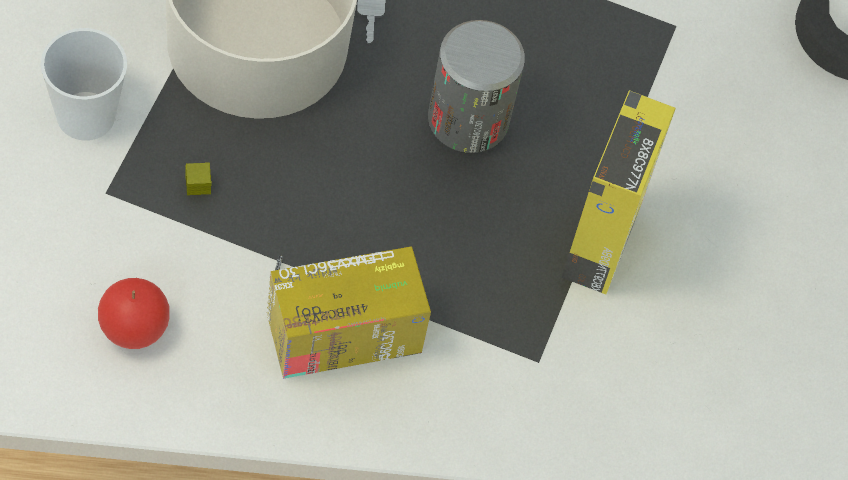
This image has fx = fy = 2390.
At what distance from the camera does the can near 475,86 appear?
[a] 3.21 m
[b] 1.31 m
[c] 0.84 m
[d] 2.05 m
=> [d]
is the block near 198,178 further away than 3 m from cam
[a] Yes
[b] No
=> [b]
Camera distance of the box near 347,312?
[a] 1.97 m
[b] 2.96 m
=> [a]
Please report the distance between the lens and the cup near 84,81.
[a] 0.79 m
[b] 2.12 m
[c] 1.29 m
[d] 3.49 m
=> [b]
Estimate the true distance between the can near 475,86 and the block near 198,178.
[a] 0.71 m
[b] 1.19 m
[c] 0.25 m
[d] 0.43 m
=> [c]
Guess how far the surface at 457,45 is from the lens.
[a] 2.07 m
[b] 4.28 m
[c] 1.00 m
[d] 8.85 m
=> [a]
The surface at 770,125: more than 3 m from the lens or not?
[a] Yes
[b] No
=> [b]
